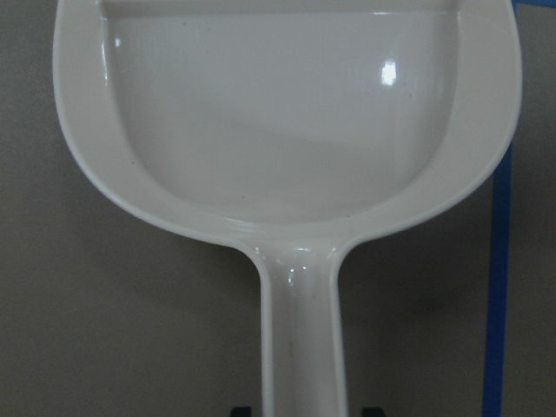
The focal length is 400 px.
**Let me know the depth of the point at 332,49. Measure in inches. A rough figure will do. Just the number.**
9

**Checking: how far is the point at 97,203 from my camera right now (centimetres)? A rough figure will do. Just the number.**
23

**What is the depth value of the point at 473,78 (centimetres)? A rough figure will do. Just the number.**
21

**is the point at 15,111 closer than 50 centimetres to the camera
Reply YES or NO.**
YES

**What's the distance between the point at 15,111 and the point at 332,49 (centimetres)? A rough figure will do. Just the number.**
19

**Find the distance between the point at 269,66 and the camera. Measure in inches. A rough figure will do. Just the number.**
9

